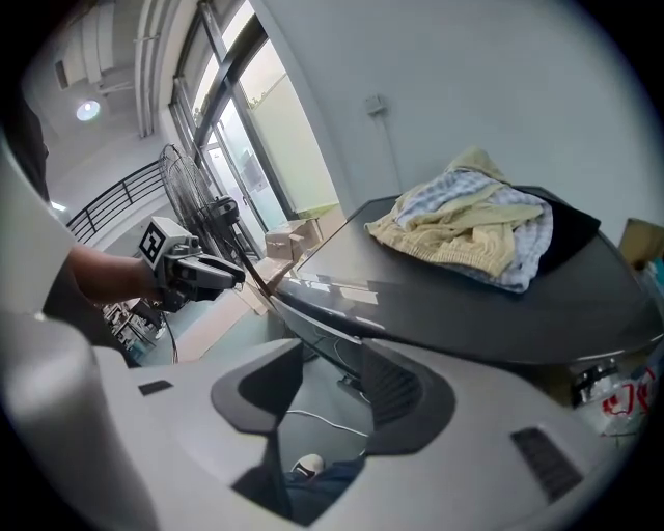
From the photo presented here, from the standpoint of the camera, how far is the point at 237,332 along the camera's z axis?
5.063 feet

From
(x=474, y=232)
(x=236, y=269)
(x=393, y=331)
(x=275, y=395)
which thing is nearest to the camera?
(x=275, y=395)

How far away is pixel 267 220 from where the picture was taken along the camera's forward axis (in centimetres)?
223.1

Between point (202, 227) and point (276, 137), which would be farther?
point (276, 137)

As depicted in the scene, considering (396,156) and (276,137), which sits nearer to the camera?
(396,156)

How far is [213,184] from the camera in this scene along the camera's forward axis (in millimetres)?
2383

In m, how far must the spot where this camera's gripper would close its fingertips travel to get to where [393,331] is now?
0.07

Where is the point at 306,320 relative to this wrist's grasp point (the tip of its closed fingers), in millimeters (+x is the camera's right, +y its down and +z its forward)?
(-27, 29, 105)

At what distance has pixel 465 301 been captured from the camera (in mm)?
124

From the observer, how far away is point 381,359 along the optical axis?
0.07 metres

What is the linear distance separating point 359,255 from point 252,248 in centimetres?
320.7

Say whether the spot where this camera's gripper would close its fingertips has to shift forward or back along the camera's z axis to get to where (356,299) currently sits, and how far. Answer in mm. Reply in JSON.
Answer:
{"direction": "forward", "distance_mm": 82}

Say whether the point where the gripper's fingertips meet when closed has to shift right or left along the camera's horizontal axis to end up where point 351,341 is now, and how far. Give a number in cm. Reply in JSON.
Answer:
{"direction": "right", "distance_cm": 2.9}

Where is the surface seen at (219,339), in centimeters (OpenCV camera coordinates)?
(-133.1, 91.6, 152.1)

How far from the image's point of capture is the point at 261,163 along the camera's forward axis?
1.49m

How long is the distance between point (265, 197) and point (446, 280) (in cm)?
218.9

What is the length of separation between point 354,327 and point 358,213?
0.41 metres

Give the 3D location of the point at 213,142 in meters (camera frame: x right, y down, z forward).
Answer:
(-2.152, -2.207, 2.012)

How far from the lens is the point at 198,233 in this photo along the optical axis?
2.096ft

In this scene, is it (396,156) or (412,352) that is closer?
(412,352)

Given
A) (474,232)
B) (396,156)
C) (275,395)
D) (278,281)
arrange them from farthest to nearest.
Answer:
(278,281) > (396,156) > (474,232) > (275,395)

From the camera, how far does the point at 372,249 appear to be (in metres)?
0.27

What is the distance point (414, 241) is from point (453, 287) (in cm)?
7.5

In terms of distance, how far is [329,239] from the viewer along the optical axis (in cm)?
39.1

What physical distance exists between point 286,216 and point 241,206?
3.447ft

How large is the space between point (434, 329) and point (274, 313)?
1.71 meters

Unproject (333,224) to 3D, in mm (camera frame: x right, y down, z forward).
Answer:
(26, -393, 1557)
